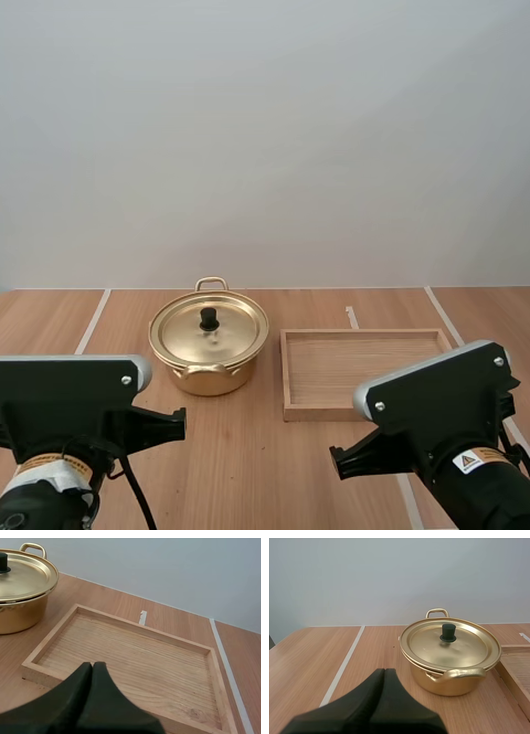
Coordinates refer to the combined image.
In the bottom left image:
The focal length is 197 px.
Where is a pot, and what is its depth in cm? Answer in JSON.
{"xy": [1, 592], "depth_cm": 25.9}
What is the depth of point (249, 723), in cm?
26.1
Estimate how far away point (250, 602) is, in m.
0.434
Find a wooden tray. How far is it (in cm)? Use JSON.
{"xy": [124, 656], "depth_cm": 30.2}
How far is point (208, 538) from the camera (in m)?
0.388
